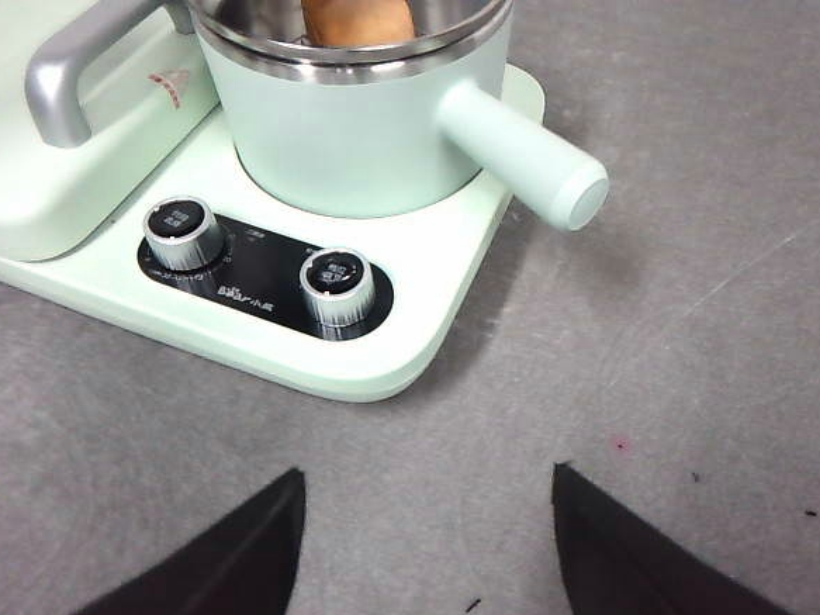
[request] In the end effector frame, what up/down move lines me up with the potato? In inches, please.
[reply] Up by 4.0 inches.
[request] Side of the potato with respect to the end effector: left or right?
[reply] Left.
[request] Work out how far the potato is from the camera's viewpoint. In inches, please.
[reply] Approximately 11.8 inches.
